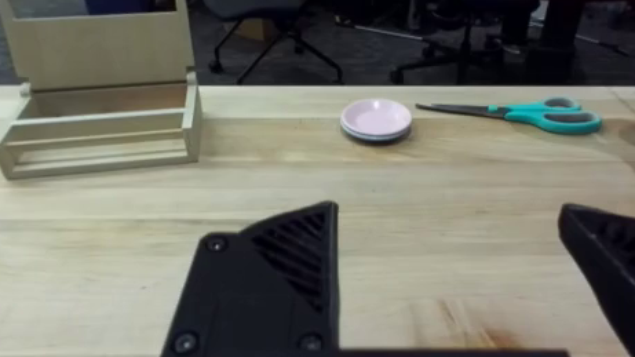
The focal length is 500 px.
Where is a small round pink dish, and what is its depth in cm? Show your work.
Position in the image: (378, 116)
Edges: (340, 117), (411, 117)
Apparent size = 411 − 340 = 71 px
Actual size ≈ 8.0 cm
Distance = focal length × actual size ÷ apparent size = 500 × 8.0 ÷ 71 = 56.3 cm
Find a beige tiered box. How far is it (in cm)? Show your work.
Position in the image: (109, 115)
Edges: (27, 81), (195, 76)
Apparent size = √((195 − 27)² + (81 − 76)²) = 168 px
Actual size ≈ 18.1 cm
Distance = focal length × actual size ÷ apparent size = 500 × 18.1 ÷ 168 = 53.9 cm
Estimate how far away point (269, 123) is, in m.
0.59
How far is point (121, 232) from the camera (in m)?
0.44
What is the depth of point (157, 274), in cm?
39.5
